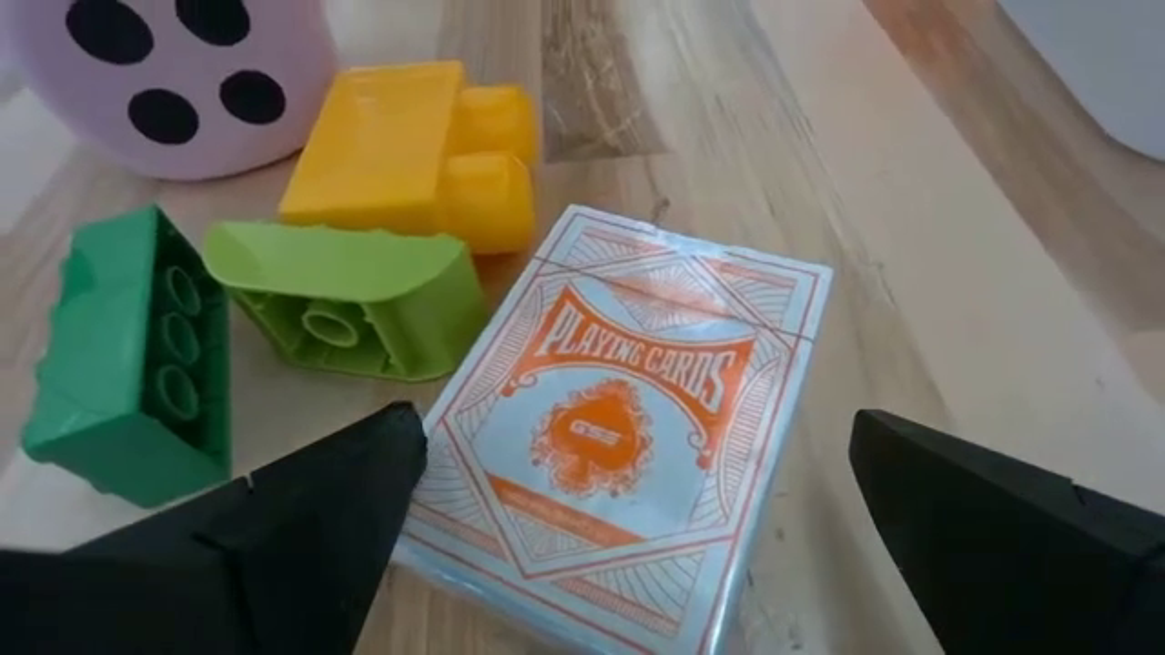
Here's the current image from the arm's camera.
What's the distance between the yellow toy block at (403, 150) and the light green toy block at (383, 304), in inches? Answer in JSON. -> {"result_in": 1.9}
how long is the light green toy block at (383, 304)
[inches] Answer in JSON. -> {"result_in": 2.2}
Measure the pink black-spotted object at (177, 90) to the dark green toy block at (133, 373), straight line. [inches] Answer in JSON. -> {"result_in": 4.1}
